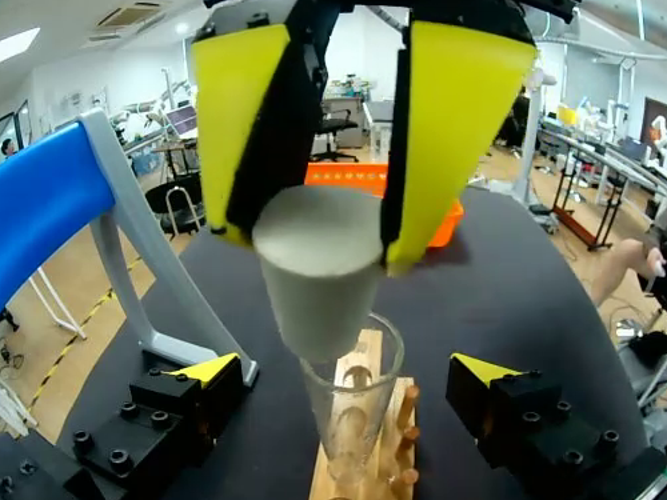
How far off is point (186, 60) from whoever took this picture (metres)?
Approximately 4.560 metres.
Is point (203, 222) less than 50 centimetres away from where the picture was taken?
No.
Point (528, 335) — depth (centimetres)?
I'd say 27.3 centimetres.
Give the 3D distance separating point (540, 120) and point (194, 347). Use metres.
Approximately 5.261 metres.
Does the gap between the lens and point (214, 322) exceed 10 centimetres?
Yes.
